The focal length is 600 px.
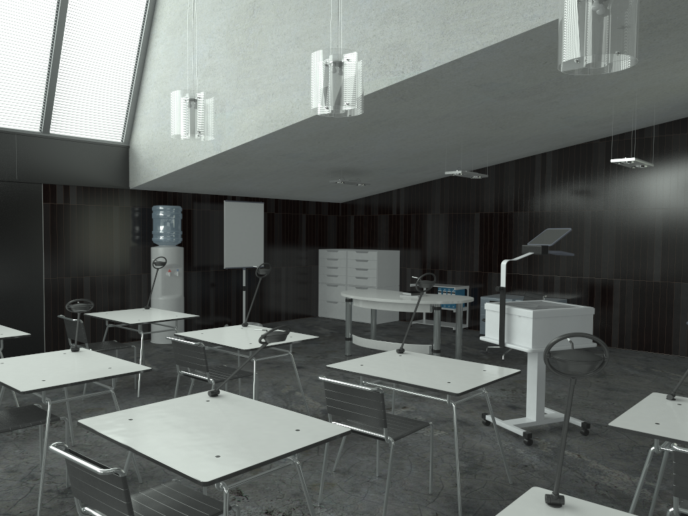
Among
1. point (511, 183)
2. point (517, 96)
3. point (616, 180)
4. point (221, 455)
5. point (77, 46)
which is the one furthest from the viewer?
point (511, 183)

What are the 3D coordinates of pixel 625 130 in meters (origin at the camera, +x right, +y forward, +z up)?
(3.47, 7.35, 1.57)

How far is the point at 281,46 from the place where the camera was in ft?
18.8

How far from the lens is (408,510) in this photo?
3124mm

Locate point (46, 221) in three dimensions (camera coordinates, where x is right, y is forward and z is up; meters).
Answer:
(-3.45, 6.90, 0.42)

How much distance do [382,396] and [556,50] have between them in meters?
3.09

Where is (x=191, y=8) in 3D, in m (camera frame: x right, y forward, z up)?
(-1.72, 6.73, 2.82)

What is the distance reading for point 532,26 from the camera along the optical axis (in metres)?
4.06

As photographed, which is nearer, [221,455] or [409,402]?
[221,455]

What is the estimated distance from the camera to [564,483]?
3.47 meters

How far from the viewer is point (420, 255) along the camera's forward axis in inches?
375

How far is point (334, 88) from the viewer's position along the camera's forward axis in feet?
12.5

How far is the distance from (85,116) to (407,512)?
6084 mm

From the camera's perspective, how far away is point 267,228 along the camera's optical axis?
9387mm

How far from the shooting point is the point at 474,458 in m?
3.84

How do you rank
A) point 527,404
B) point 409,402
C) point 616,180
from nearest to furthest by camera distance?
point 527,404 → point 409,402 → point 616,180

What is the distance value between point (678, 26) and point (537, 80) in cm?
114

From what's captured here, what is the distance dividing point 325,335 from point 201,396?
18.3 feet

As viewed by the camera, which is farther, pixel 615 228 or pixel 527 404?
pixel 615 228

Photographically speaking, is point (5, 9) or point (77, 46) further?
point (77, 46)

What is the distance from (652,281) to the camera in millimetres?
7258

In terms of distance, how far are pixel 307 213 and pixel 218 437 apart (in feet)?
25.9

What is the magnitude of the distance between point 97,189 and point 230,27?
266 cm
